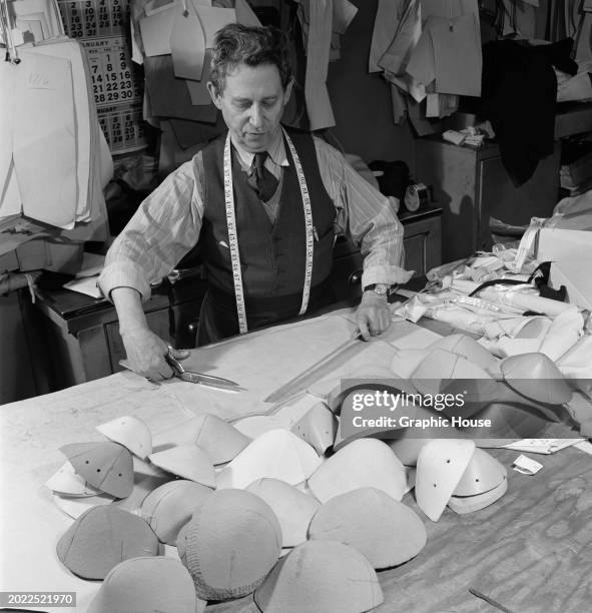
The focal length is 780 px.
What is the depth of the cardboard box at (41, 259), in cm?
277.3
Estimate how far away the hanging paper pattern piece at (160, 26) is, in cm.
297.9
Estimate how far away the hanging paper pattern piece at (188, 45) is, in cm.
302.7
